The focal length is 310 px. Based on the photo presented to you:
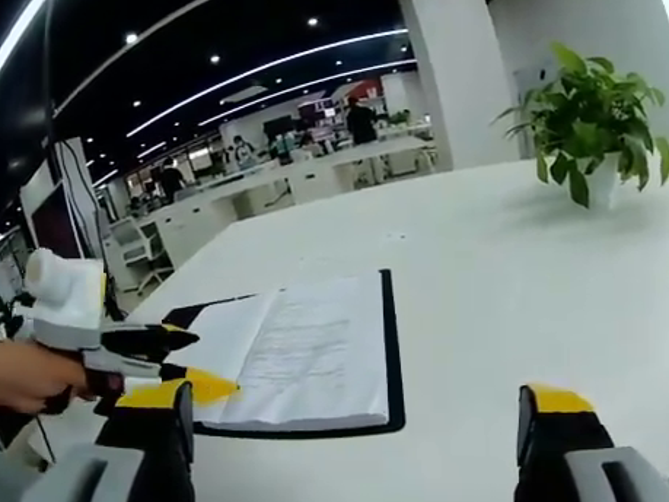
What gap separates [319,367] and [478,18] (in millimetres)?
3112

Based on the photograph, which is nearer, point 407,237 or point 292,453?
point 292,453

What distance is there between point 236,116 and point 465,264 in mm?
6459

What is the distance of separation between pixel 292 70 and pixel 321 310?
6.371 meters

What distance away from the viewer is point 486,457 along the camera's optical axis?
0.185 m

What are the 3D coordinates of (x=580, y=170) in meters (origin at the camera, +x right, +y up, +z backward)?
(0.486, 0.165, -0.453)

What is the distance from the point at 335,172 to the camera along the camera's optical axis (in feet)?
8.328

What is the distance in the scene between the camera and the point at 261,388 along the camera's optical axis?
1.056 feet

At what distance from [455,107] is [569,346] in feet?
8.858

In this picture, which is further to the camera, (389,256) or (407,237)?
(407,237)

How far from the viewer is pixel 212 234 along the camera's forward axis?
8.810 feet

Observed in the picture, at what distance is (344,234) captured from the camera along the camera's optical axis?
763mm

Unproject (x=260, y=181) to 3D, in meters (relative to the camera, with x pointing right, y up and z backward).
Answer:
(-0.688, 0.638, -2.742)

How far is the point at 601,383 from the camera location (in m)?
0.190

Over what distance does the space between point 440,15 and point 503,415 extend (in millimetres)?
3030

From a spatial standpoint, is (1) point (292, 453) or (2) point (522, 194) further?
(2) point (522, 194)

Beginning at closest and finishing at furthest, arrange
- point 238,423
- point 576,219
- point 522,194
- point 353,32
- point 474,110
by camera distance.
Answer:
1. point 238,423
2. point 576,219
3. point 522,194
4. point 474,110
5. point 353,32

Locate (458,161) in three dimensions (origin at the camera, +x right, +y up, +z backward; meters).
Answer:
(1.132, 0.833, -2.594)

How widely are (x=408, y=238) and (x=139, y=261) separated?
322.6 cm

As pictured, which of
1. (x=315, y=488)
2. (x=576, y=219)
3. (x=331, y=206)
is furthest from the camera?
(x=331, y=206)

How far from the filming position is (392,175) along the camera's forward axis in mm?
4825

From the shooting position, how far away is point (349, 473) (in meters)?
0.212

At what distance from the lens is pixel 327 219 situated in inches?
36.51
